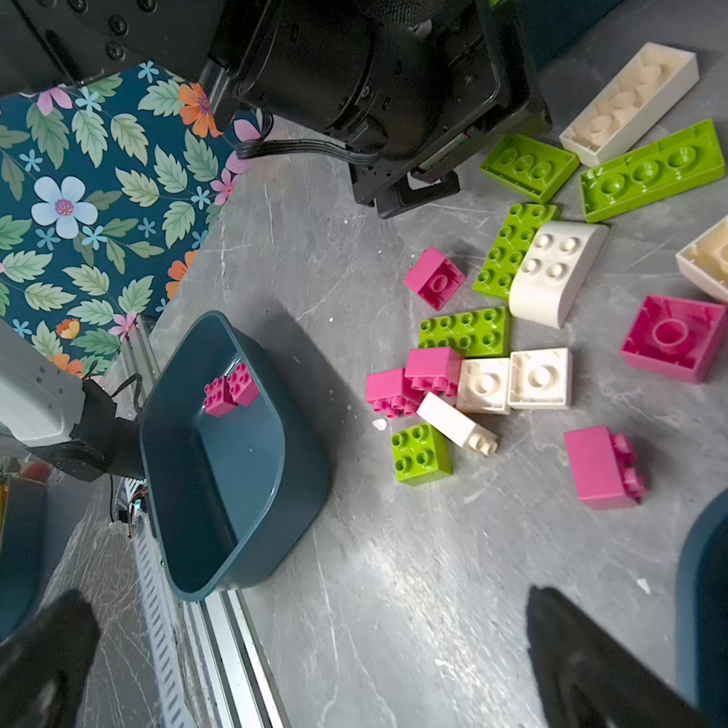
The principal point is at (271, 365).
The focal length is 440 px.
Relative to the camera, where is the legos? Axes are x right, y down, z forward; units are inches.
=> (4.3, -0.7, 12.0)
